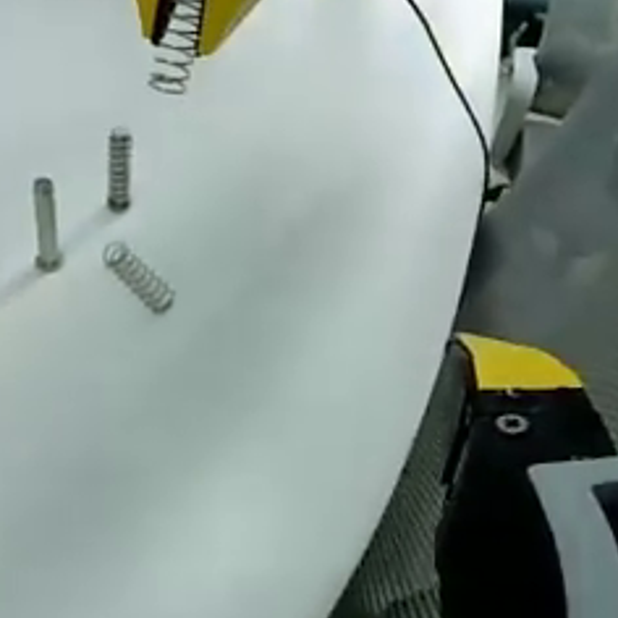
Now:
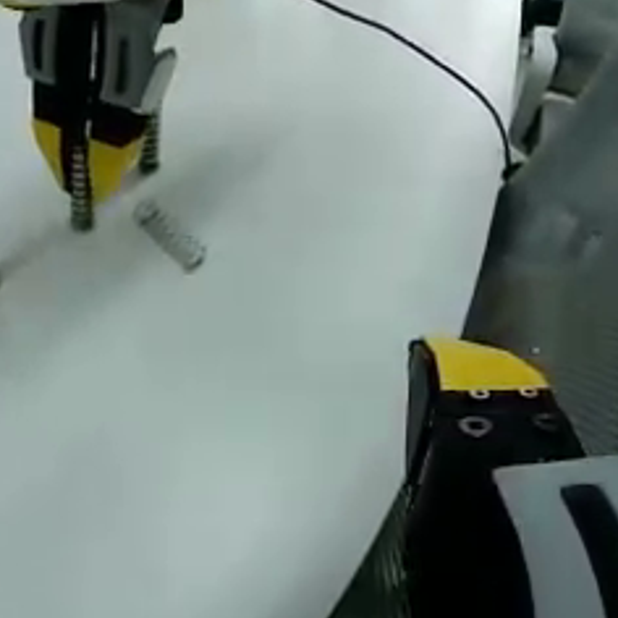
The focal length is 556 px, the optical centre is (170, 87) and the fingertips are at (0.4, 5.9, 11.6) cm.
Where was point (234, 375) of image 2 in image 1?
[205, 417]
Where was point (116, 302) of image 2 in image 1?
[86, 344]
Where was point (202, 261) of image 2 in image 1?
[171, 304]
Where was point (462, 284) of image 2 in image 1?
[442, 311]
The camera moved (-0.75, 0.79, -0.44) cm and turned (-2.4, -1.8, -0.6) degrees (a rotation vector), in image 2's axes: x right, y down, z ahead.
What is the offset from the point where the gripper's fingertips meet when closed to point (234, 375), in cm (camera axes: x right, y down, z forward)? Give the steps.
Match in image 1: (205, 417)
Lens distortion: too large to triangulate
Depth ≈ 23.2 cm
Right of the camera ≈ 3.0 cm
Down from the camera ≈ 13.4 cm
From the fingertips = (right, down, depth) - fingertips = (3.0, 13.4, 23.2) - (0.4, 5.9, 11.6) = (2.6, 7.5, 11.6) cm
Is that point where the fingertips would close? no
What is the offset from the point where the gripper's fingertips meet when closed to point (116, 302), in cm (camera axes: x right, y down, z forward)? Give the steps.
Match in image 1: (86, 344)
Lens distortion: too large to triangulate
Depth ≈ 27.1 cm
Right of the camera ≈ -2.8 cm
Down from the camera ≈ 11.1 cm
From the fingertips = (right, down, depth) - fingertips = (-2.8, 11.1, 27.1) - (0.4, 5.9, 11.6) = (-3.2, 5.2, 15.5) cm
Is that point where the fingertips would close? no
